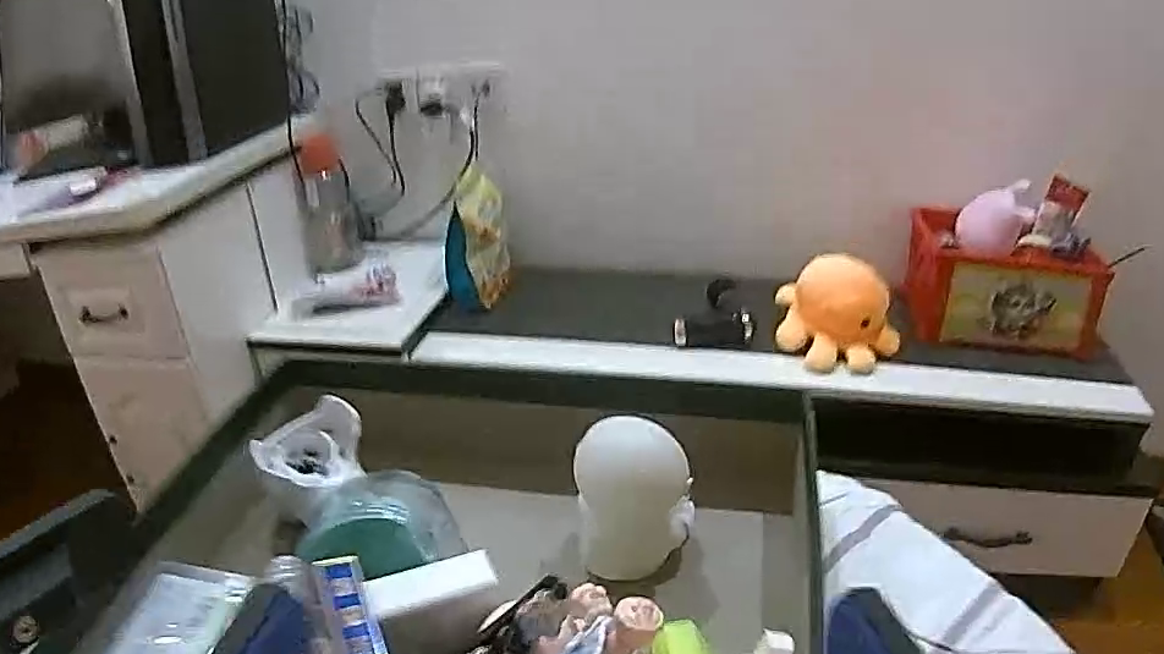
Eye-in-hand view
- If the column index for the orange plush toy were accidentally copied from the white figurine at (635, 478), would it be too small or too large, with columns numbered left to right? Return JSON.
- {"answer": "too small"}
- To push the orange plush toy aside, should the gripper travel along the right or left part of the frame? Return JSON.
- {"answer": "right"}
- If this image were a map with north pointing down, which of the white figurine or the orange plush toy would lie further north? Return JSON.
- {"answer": "the white figurine"}
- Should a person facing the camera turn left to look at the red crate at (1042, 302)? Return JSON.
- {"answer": "yes"}
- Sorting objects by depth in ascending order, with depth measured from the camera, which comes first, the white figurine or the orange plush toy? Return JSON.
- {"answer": "the white figurine"}
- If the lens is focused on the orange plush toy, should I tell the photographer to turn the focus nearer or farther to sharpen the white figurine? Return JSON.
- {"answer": "nearer"}
